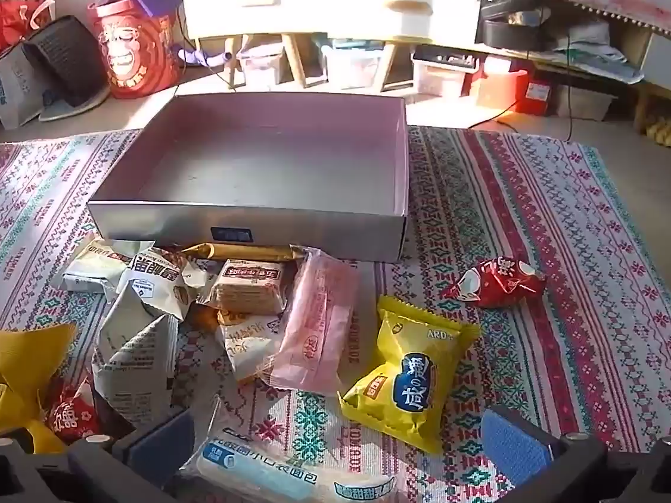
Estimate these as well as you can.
### Imagine wiping the image blank with a sideways stroke beginning at the right border. Does the patterned cloth near <603, 355> vanish ahead of the centre point?
yes

### Viewed upside down, would the yellow packet near <401, 396> look lower in the photo than the red packet near <494, 283>?
no

